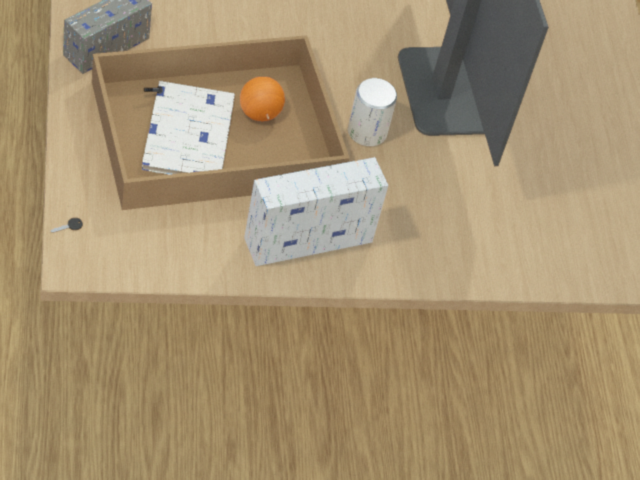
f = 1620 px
What's the depth to point 427,82?
a: 3.1 metres b: 1.1 metres c: 1.9 metres
-> a
What's the camera depth reading for the box at pixel 314,211?
a: 2.7 metres b: 4.0 metres c: 1.8 metres d: 1.2 metres
-> a
Say the depth of point 254,252.
a: 12.7 metres b: 27.3 metres c: 5.9 metres d: 2.8 metres
-> d
What's the depth to the can at pixel 372,112?
a: 2.9 metres b: 5.1 metres
-> a
What's the camera depth reading for the monitor at pixel 491,65?
a: 9.7 metres b: 5.2 metres c: 2.8 metres
-> c
Please verify whether the lens is less than 5.8 metres from the book at pixel 188,130.
a: Yes b: No
-> a
What's the as-the-crow-flies distance from the box at pixel 314,211 to point 354,228?
a: 0.1 metres b: 0.2 metres
-> a
